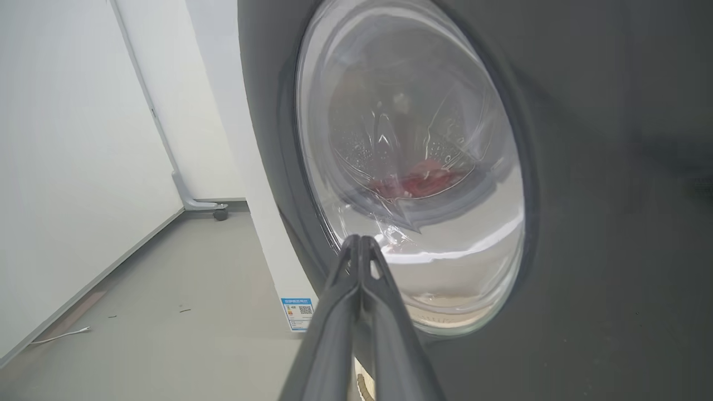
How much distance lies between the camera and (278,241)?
469 millimetres

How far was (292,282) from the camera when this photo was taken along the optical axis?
0.515 m

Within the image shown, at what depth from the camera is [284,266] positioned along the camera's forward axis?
0.496m

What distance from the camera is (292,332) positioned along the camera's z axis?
0.546 meters

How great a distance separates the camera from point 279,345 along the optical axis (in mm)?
516
